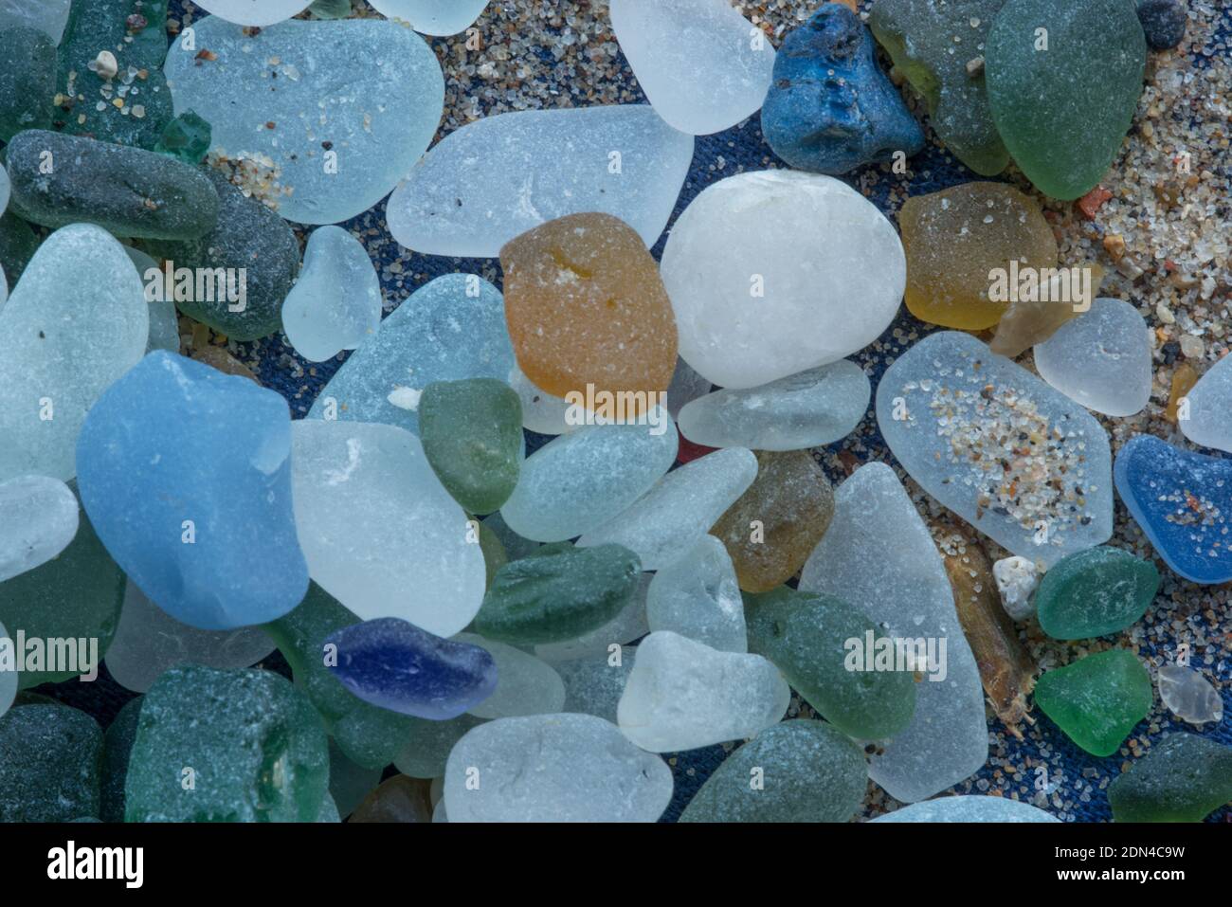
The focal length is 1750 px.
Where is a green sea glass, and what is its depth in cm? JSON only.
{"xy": [226, 751], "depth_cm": 13.9}
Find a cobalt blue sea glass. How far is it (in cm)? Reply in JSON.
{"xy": [410, 668], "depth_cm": 14.0}
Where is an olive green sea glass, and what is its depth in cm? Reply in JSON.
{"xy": [825, 661], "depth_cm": 14.6}
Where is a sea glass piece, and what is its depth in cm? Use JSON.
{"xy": [906, 610], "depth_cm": 15.4}
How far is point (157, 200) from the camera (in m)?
0.147
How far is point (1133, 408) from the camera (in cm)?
15.8
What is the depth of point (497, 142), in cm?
15.7
